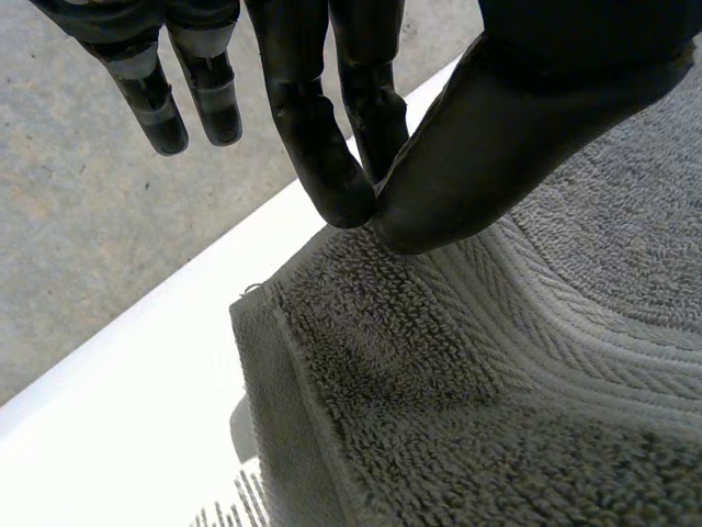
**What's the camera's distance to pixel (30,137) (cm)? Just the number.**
44.5

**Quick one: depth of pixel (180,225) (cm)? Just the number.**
52.9

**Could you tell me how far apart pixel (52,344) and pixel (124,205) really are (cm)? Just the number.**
17.9

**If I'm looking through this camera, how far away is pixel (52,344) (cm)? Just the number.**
49.0

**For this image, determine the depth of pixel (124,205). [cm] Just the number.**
49.7

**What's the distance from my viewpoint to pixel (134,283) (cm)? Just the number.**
51.7

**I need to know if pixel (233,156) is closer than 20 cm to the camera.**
No.

